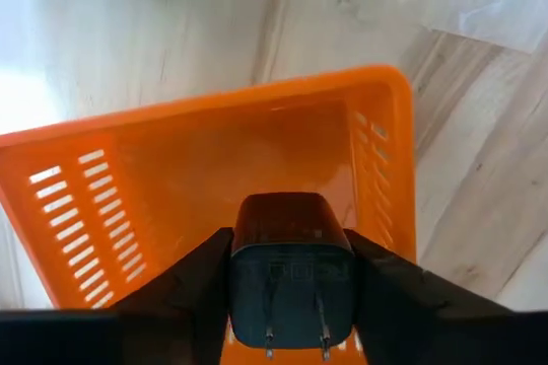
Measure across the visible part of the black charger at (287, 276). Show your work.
Actual size ≈ 3.1 cm
Opposite edges: (228, 276), (355, 276)
Size in the image = 355 - 228 = 127 px
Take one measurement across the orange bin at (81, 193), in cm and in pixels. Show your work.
Actual size ≈ 15.4 cm
Opposite edges: (9, 220), (412, 160)
Size in the image = sqrt((412 - 9)^2 + (220 - 160)^2) = 407 px
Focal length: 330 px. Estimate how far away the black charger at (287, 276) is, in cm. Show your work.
Depth = focal length * actual size / size in the image = 330 * 3.1 / 127 = 8.1 cm
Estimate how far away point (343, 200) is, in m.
0.179
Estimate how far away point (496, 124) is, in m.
0.159
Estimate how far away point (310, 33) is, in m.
0.160
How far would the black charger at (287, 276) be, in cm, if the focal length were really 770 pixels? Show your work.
Depth = focal length * actual size / size in the image = 770 * 3.1 / 127 = 18.8 cm
